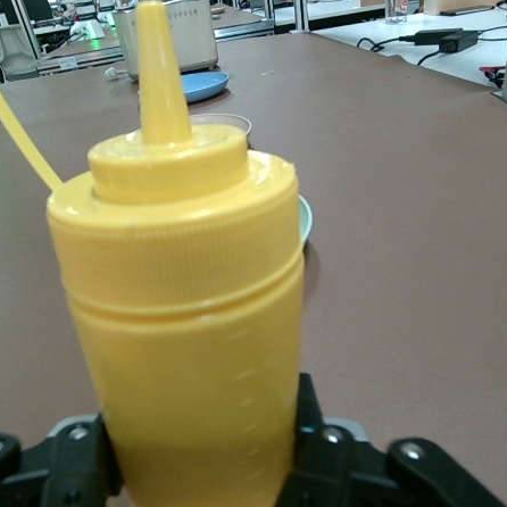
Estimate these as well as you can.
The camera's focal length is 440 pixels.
on the wrist cam picture how far up or down is the bottle at pixel column 176, row 240 from where the fingers aim
Measure in cm. Count down as positive.

-6.9

